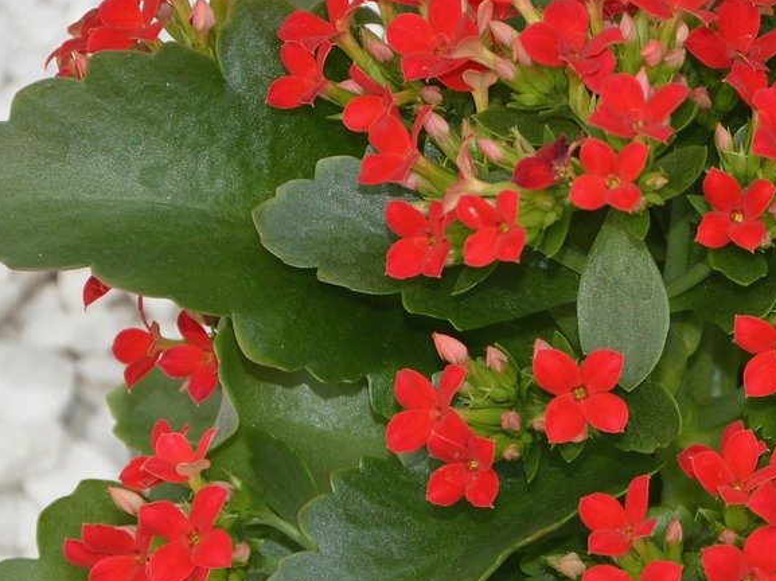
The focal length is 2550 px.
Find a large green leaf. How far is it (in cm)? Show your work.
Location: (171, 194)
Endpoints: (8, 119), (422, 338)
Span in the image = √((422 - 8)² + (338 - 119)²) = 468 px
True span ≈ 7.9 cm
Distance = focal length × true span / span in the image = 2550 × 7.9 / 468 = 43.0 cm
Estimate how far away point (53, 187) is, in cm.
42.7
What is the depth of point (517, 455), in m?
0.41
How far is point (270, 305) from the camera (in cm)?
42.6
